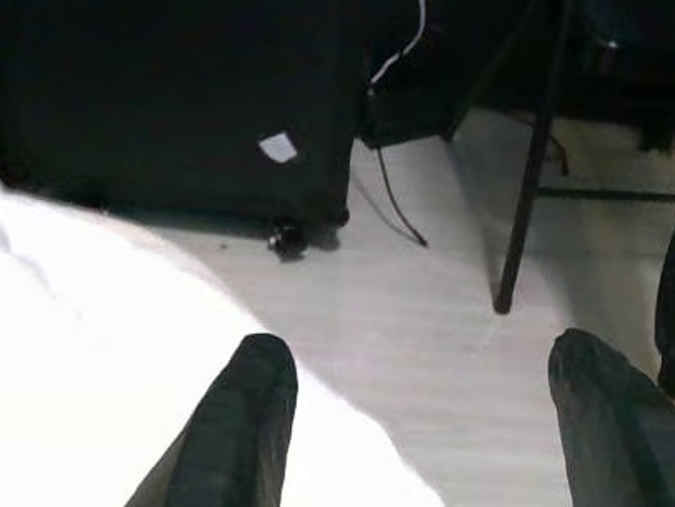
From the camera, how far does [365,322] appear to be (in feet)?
2.929

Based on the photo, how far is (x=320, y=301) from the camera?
2.991ft

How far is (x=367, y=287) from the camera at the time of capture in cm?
93.6

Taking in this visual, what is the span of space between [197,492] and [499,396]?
2.646ft

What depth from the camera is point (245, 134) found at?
836 millimetres

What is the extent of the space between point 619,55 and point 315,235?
18.31 inches

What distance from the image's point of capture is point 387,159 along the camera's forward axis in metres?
1.143

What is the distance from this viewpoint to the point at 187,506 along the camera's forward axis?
6.6cm

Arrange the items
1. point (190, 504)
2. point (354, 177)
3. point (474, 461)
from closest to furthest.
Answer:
point (190, 504) < point (474, 461) < point (354, 177)

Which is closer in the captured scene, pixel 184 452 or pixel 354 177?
pixel 184 452

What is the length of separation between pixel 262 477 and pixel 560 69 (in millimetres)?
785

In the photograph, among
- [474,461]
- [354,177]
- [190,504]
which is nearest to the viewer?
[190,504]

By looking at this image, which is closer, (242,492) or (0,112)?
(242,492)

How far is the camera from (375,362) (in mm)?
851

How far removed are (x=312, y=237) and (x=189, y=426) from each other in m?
0.916

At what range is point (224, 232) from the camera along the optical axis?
0.980 m

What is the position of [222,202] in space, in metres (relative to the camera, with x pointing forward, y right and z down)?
(0.913, -0.152, -0.067)

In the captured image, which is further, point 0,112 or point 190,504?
point 0,112

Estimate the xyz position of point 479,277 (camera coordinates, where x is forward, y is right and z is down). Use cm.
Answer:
(96.8, 20.3, 3.5)

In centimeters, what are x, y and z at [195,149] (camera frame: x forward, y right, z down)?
(85.5, -17.5, -12.8)

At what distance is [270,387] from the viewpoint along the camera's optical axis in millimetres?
87

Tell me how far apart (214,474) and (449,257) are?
0.938 metres

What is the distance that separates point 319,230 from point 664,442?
34.85 inches
